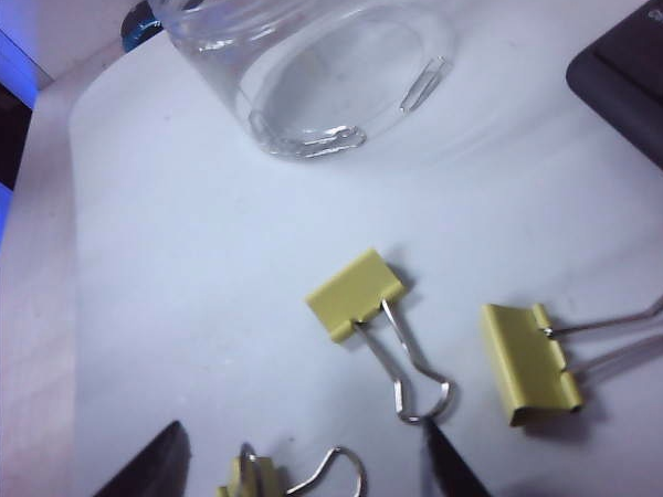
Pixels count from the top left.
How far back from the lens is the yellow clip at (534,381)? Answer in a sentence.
The estimated depth of the yellow clip at (534,381) from the camera is 108 mm.
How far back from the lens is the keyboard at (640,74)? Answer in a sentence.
The estimated depth of the keyboard from the camera is 134 mm.
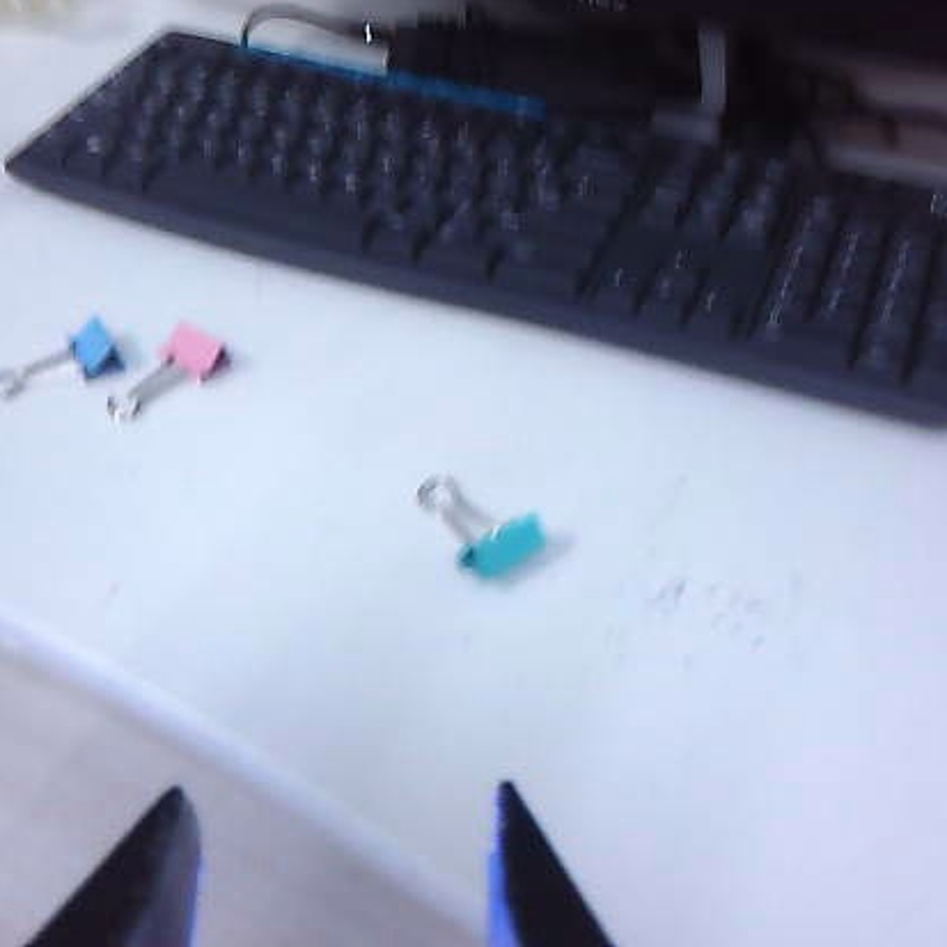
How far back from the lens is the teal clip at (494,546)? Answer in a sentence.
The estimated depth of the teal clip at (494,546) from the camera is 326 mm.
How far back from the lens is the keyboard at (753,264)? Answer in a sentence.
The estimated depth of the keyboard from the camera is 426 mm.
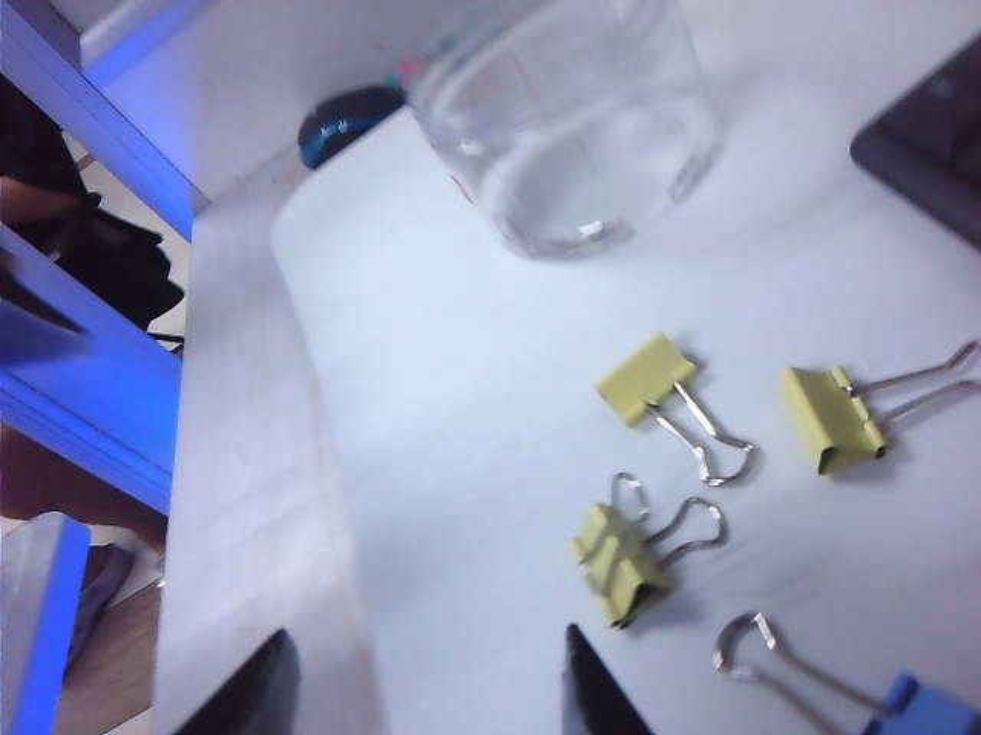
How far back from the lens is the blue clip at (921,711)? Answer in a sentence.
The estimated depth of the blue clip at (921,711) from the camera is 123 mm.
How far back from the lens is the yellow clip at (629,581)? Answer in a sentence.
The estimated depth of the yellow clip at (629,581) from the camera is 166 mm.
